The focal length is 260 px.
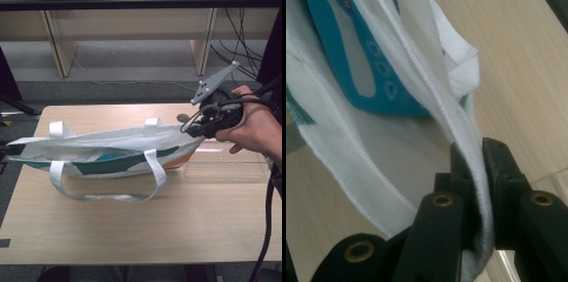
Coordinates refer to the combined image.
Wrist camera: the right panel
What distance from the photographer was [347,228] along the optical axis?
364 mm

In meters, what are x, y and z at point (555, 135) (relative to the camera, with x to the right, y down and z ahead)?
(0.229, -0.009, 0.433)

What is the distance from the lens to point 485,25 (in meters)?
0.496

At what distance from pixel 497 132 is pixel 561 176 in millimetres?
131

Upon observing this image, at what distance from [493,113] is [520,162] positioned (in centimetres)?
9.6

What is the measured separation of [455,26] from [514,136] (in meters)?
0.242

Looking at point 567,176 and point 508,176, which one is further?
point 567,176

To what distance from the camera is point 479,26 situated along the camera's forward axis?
494mm

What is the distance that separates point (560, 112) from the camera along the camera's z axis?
45.0cm

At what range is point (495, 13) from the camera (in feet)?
1.669

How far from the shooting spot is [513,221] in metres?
0.075

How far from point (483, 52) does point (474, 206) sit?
0.447 metres

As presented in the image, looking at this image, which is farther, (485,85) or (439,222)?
(485,85)

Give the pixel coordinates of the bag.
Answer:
[380,88]

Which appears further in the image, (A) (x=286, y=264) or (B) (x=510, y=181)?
(A) (x=286, y=264)

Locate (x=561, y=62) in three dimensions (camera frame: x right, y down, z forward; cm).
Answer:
(26.9, -15.6, 48.4)

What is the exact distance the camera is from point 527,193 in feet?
0.232

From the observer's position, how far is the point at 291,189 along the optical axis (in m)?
0.375
